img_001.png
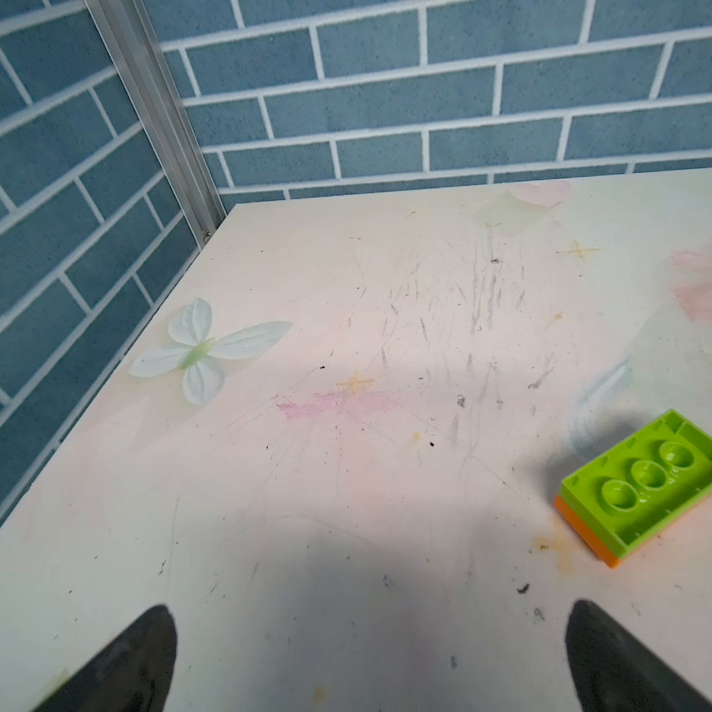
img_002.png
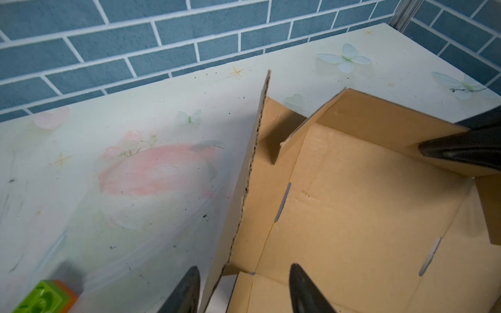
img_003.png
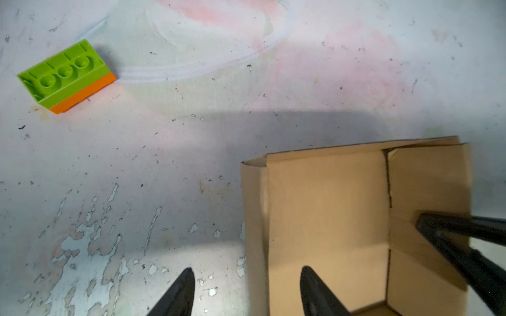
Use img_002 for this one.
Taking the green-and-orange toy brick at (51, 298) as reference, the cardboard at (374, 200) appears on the right side in the photo.
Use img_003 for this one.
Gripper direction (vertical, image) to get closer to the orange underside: up.
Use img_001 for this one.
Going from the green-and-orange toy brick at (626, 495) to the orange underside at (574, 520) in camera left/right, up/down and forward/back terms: 0.02 m left, 0.01 m down and 0.01 m forward.
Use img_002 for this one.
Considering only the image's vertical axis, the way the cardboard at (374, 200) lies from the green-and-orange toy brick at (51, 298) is up.
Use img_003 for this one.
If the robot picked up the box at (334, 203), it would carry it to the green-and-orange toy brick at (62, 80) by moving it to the left in the frame.
